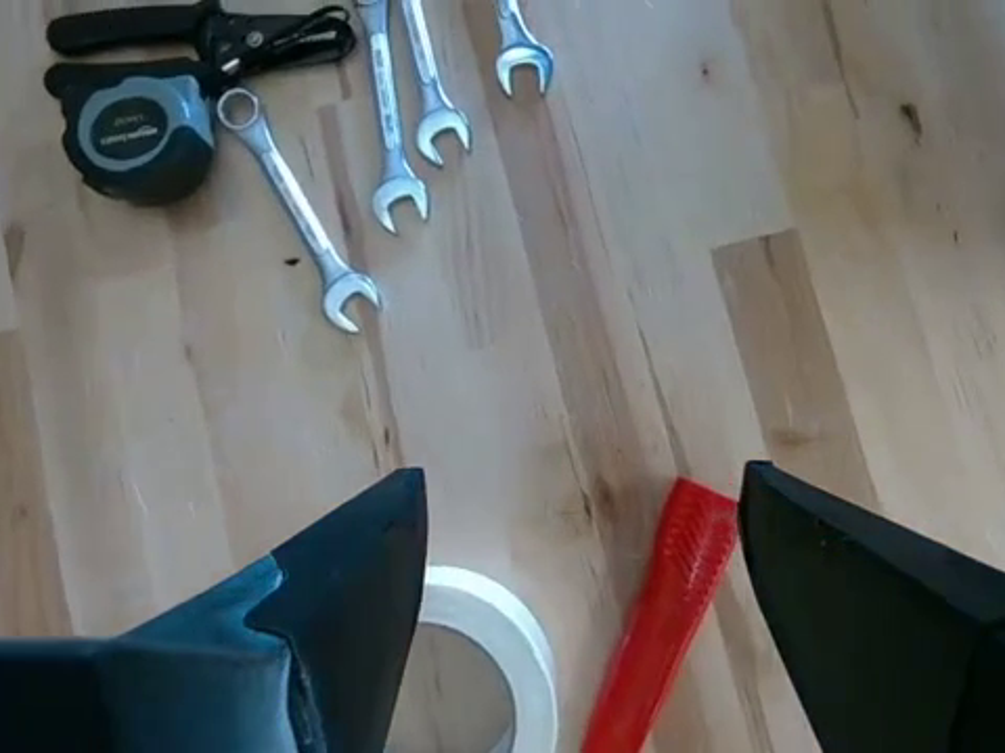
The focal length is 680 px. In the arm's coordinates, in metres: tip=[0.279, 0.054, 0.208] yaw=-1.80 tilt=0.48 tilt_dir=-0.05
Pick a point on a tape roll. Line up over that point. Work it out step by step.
Tape roll: pixel (472, 605)
Spot straight below the gripper: (588, 468)
Offset right in the picture ≈ -0.049 m
Offset up in the picture ≈ -0.058 m
Picture right, in the arm's axes = (cos(yaw), sin(yaw)) = (cos(-1.80), sin(-1.80)) = (-0.227, -0.974)
Picture up, in the arm's axes = (-sin(yaw), cos(yaw)) = (0.974, -0.227)
Move = offset right × picture right + offset up × picture up = -0.049 × (-0.227, -0.974) + (-0.058) × (0.974, -0.227) = (-0.045, 0.061) m
Goal = tip + move = (0.279, 0.054) + (-0.045, 0.061) = (0.234, 0.115) m
Distance to move = √((-0.045)² + 0.061²) = 0.076 m
Lined up before the move (within 0.02 m)? 0.076 ≥ 0.02, so no
